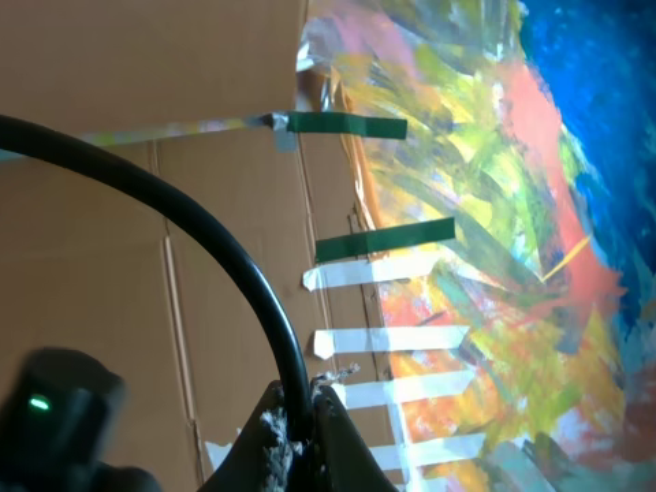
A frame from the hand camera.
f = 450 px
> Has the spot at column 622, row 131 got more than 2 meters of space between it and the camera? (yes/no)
No.
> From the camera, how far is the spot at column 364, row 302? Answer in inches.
About 37.4 inches.
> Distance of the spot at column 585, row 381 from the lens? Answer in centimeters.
About 99.2 centimeters.
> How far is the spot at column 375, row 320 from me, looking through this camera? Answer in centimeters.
About 95.1 centimeters.
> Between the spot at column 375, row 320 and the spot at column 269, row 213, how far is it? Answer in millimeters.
About 319 millimeters.
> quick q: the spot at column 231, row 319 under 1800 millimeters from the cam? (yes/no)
Yes.
